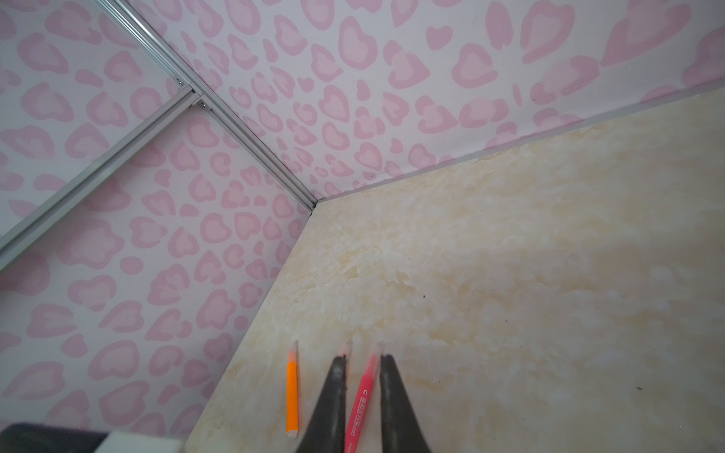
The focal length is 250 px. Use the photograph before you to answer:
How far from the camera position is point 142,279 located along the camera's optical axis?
53.2 centimetres

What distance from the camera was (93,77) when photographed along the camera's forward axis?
1.638 ft

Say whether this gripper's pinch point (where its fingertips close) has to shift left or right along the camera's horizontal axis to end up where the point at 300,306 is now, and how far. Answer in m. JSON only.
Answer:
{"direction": "left", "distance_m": 0.120}

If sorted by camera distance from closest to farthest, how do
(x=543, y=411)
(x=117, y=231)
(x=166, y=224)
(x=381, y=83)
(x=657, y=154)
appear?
(x=543, y=411) → (x=657, y=154) → (x=381, y=83) → (x=117, y=231) → (x=166, y=224)

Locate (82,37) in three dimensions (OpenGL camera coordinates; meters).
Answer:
(-0.539, 0.347, -0.492)

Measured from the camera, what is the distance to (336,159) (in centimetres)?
64.9

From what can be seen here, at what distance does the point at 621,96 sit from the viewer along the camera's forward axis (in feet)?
1.120

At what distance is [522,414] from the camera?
219 millimetres

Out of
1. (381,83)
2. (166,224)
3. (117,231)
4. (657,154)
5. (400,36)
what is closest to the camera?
(657,154)

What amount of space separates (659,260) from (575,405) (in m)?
0.142

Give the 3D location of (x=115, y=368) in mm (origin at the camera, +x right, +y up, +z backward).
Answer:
(-475, -255, -490)

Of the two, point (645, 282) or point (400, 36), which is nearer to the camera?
point (645, 282)

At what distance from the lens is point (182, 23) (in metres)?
0.515

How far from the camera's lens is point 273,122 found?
2.077 ft

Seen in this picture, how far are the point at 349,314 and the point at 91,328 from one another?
0.490 meters

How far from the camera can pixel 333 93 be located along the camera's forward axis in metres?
0.509

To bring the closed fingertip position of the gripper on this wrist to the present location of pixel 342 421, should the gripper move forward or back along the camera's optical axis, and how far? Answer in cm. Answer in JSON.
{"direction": "back", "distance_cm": 2.5}

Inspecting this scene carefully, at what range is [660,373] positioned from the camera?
0.187 m

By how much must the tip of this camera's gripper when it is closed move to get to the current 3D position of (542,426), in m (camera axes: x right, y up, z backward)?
(0.151, -0.102, -0.114)

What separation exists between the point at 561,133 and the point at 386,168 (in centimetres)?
33.0

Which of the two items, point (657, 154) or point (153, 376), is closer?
point (657, 154)

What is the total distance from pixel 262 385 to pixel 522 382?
1.322 ft

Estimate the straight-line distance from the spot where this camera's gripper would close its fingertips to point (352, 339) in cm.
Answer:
30.6

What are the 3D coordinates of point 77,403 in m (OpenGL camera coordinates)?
(-0.507, -0.295, -0.453)

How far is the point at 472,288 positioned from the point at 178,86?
29.15 inches

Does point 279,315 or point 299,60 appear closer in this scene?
point 299,60

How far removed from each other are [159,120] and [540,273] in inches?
28.90
